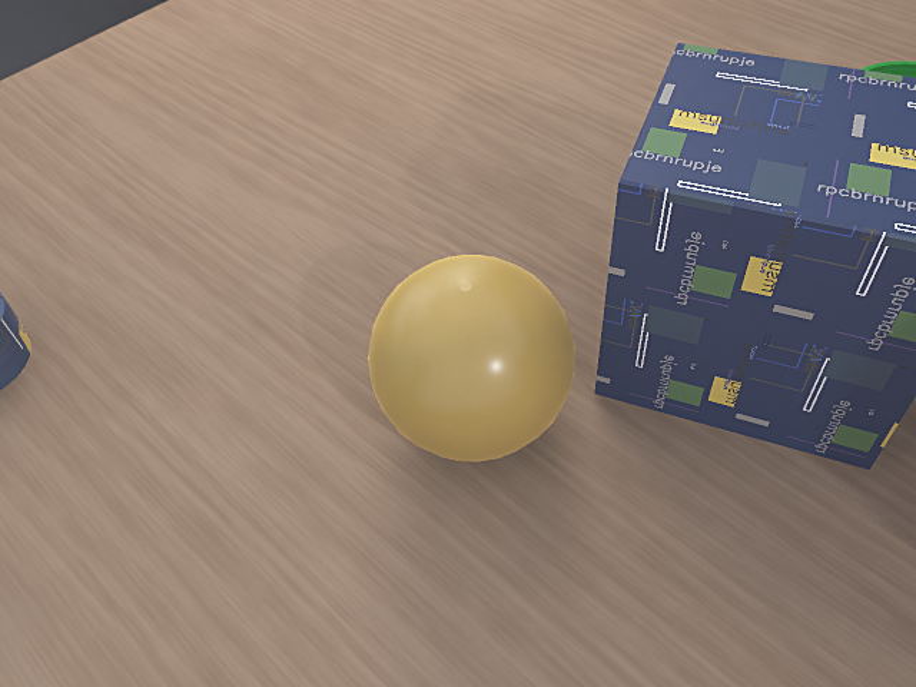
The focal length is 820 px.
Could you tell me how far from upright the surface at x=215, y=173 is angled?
90 deg
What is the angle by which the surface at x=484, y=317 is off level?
22 deg
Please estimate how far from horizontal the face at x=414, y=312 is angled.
30 deg
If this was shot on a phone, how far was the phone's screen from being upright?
50 deg
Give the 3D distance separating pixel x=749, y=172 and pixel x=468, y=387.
0.10 m
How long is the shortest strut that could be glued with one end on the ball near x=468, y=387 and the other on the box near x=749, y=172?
0.01 m
